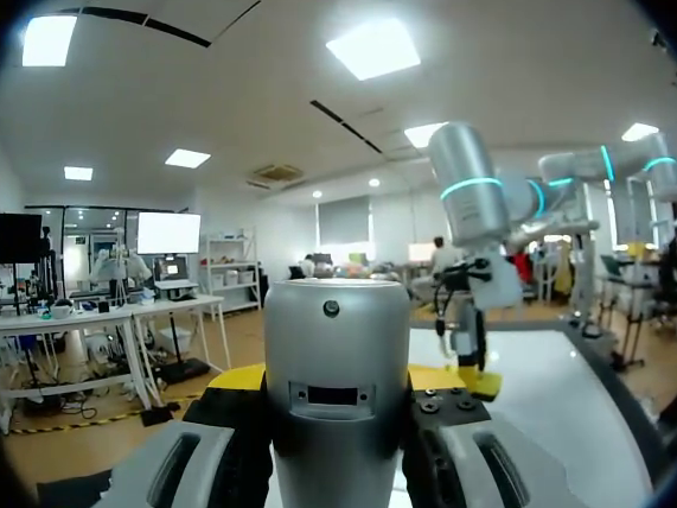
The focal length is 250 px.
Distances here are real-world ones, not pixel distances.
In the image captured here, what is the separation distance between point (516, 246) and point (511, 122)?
2.093 meters

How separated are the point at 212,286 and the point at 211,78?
3.518 meters

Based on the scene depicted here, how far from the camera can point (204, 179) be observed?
407.6 cm

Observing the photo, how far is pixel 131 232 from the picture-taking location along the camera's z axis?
3.752 m

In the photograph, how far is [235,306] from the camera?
4.433m

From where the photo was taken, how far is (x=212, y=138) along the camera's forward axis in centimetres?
271.8

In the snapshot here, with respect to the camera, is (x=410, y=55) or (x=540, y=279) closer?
(x=410, y=55)

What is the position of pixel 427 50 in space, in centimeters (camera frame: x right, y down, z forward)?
(72.2, -168.2, 146.5)

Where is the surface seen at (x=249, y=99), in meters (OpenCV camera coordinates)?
(-0.903, -1.571, 2.083)

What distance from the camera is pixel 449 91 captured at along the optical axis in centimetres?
201.8

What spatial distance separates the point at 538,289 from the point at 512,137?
2.768 metres

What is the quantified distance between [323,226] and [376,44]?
4636 millimetres

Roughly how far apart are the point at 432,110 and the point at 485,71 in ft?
2.980

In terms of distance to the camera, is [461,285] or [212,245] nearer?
[461,285]

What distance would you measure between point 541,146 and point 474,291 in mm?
4247

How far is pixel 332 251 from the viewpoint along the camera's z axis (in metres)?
5.764

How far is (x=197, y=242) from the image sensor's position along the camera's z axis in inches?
80.62

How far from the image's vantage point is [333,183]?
15.880ft

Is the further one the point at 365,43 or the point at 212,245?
the point at 212,245

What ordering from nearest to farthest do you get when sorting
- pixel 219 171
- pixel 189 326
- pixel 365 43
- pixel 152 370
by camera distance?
pixel 365 43 → pixel 152 370 → pixel 189 326 → pixel 219 171

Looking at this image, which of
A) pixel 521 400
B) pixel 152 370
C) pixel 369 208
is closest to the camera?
pixel 521 400

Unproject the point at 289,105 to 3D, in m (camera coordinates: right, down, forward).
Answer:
(-0.521, -1.587, 2.307)

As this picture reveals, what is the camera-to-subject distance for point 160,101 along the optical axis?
170.6 centimetres
